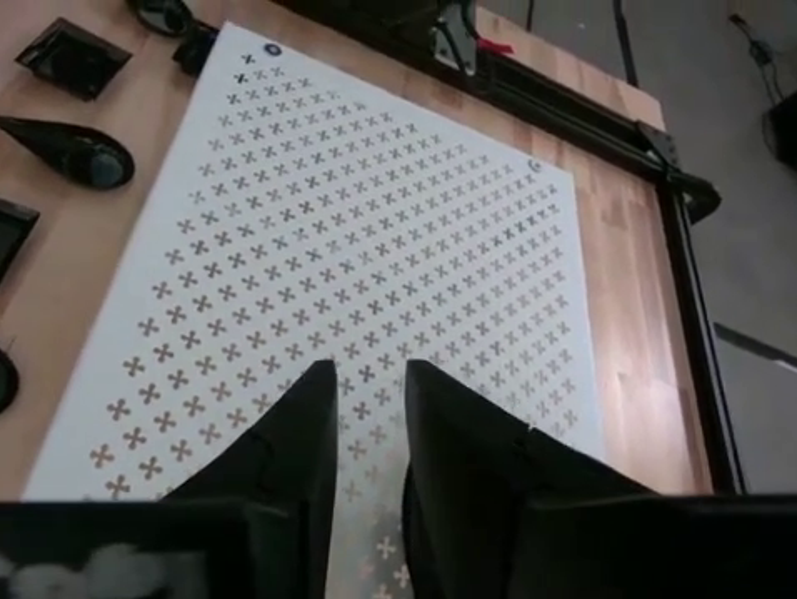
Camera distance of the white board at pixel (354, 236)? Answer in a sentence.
Looking through the camera, the white board at pixel (354, 236) is about 25.7 centimetres away.

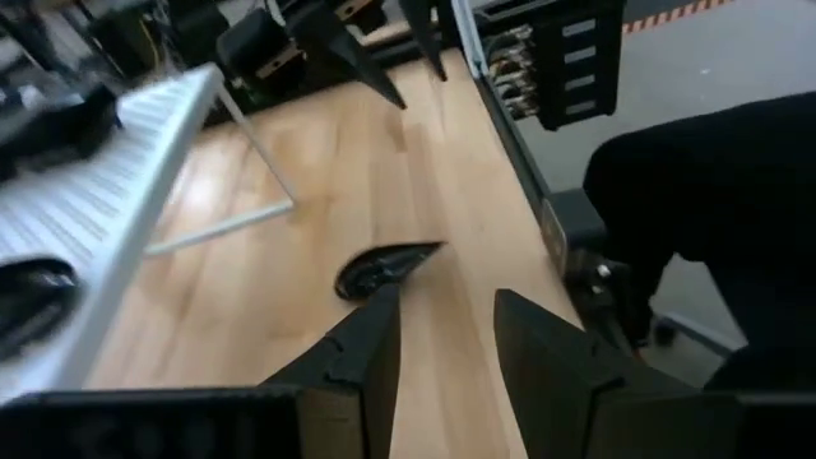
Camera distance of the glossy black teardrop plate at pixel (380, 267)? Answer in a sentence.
Looking through the camera, the glossy black teardrop plate at pixel (380, 267) is about 32.7 centimetres away.

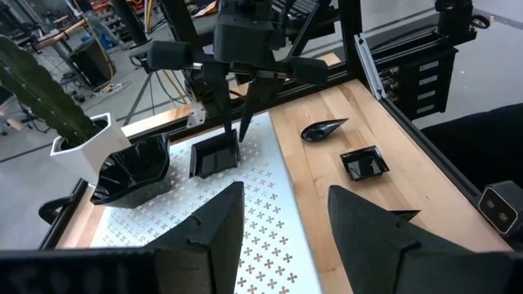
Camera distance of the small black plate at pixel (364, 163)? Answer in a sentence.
Looking through the camera, the small black plate at pixel (364, 163) is about 42.9 centimetres away.

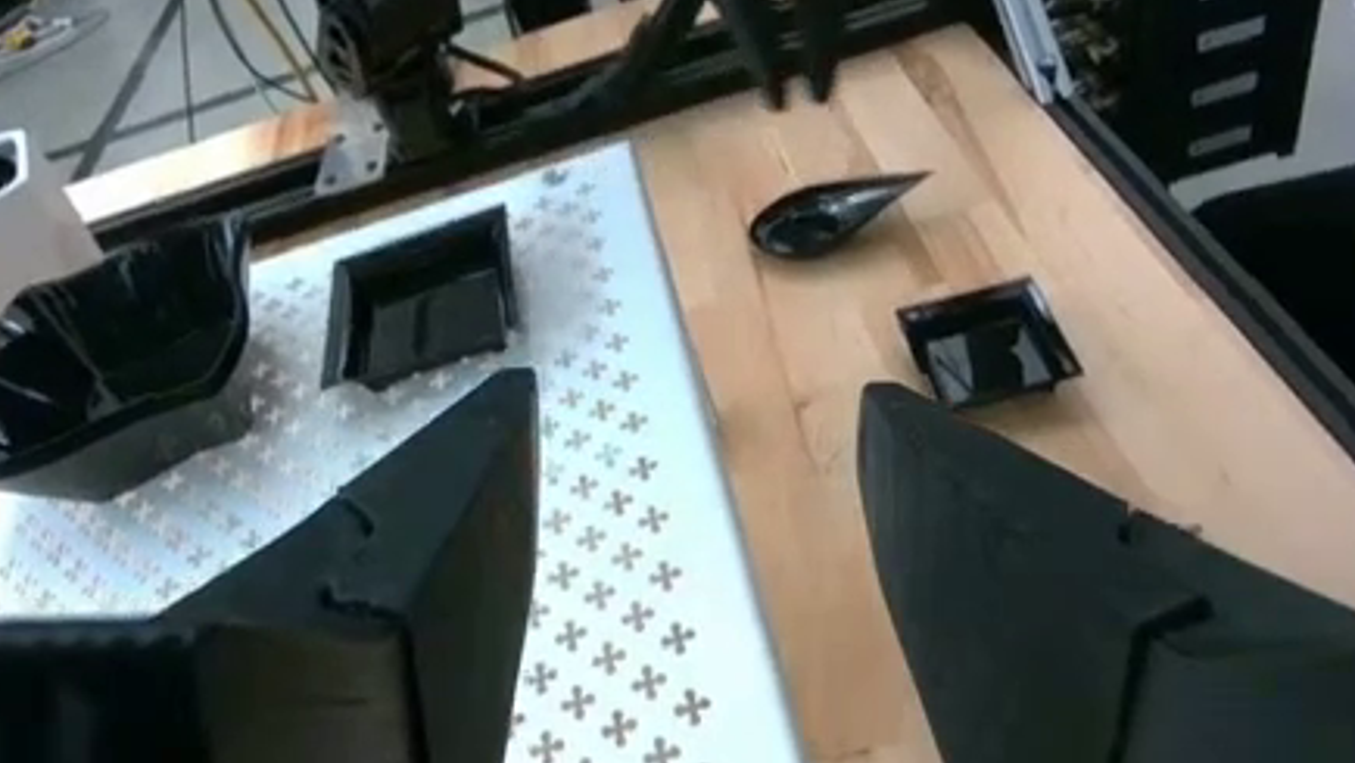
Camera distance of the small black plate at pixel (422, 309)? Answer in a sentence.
Looking through the camera, the small black plate at pixel (422, 309) is about 32.1 centimetres away.

